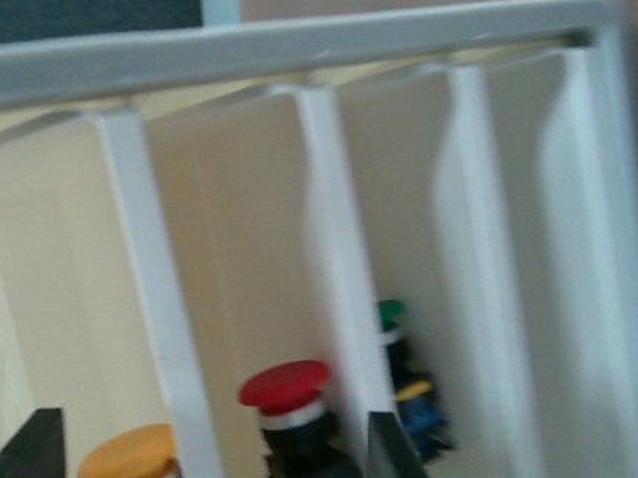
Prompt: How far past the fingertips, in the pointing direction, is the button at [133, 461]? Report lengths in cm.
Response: 3 centimeters

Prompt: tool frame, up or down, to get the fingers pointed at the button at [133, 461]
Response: down

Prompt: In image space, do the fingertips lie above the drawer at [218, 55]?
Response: no

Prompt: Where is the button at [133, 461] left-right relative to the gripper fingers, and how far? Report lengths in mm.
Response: left 31 millimeters

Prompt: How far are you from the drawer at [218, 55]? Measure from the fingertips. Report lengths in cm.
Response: 12 centimeters

